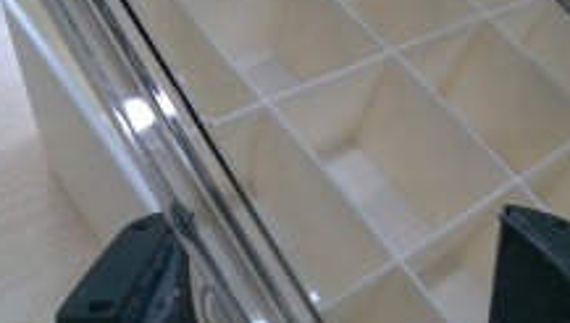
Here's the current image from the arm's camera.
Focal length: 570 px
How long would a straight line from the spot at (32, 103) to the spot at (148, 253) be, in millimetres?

Approximately 115 mm

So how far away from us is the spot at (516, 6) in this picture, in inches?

Approximately 10.0 in

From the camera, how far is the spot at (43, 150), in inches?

Approximately 8.2 in

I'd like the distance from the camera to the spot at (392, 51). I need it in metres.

Approximately 0.210 m

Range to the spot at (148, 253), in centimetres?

Approximately 8.0 cm

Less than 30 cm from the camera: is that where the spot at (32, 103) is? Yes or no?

Yes

